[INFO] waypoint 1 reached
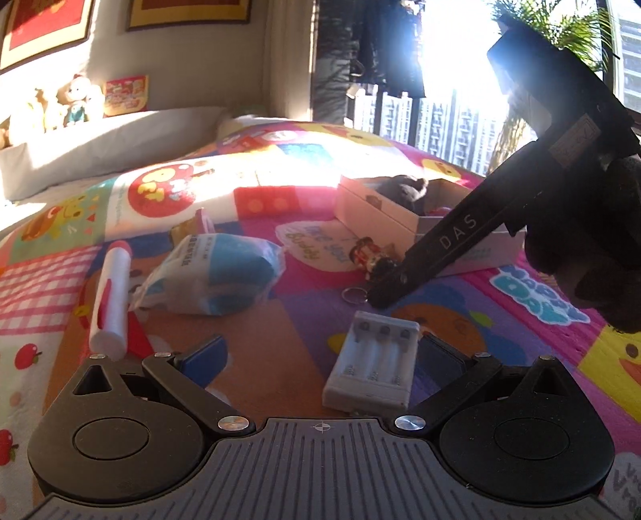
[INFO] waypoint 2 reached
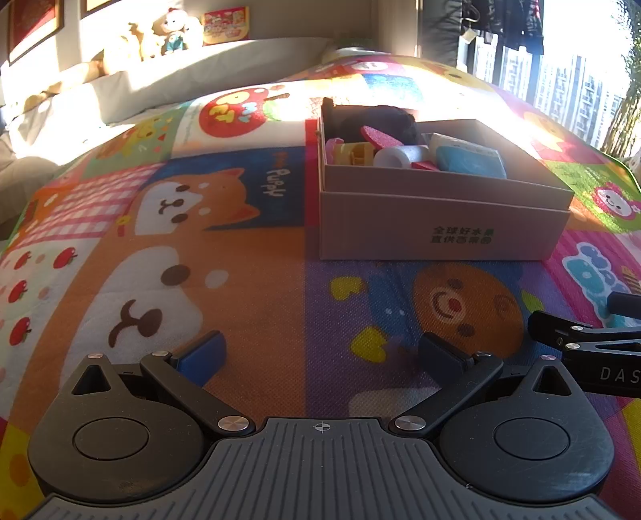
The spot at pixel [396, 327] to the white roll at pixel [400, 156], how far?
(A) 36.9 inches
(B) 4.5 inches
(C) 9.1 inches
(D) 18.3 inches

B

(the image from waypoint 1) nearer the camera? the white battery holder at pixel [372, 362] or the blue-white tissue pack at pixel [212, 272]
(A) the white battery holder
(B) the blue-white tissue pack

A

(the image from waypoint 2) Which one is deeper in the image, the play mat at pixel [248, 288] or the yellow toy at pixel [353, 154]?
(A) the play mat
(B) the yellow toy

B

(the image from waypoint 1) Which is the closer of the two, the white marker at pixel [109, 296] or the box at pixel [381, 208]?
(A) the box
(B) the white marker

B

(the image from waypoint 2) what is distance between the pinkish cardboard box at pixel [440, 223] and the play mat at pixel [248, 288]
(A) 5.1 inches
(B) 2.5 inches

A

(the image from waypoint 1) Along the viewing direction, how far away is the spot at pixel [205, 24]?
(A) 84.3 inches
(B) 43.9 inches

B

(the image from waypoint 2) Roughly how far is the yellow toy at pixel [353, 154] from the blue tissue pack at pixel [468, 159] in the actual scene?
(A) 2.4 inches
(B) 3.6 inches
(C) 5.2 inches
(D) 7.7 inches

B

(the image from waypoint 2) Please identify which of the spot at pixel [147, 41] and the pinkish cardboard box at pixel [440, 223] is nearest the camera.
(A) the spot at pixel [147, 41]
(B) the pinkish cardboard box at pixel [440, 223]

B

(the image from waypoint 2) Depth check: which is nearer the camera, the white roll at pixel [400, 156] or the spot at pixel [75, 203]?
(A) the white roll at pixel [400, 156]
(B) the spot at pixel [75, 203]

A

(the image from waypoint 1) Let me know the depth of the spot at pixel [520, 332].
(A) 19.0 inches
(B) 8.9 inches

B

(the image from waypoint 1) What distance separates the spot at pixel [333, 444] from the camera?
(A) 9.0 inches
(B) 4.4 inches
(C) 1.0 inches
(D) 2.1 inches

D

